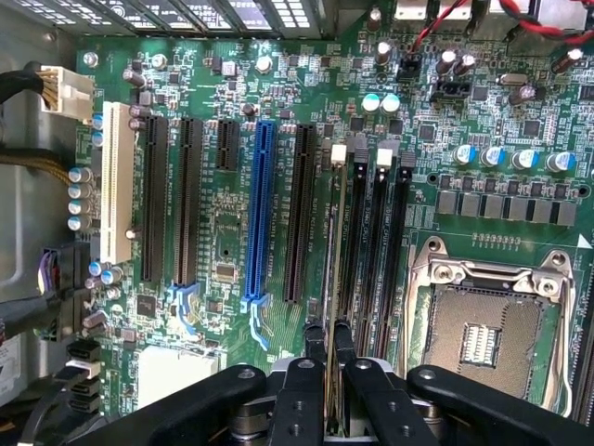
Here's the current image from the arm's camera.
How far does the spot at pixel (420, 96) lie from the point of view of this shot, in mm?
173 mm or so.
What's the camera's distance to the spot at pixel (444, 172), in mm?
Looks like 174 mm.
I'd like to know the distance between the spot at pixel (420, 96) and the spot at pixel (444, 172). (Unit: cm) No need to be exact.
Estimated: 4 cm.
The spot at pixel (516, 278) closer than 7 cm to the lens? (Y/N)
N
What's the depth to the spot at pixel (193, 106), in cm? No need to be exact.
Maybe 19 cm.
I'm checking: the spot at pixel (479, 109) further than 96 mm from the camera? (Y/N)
Y
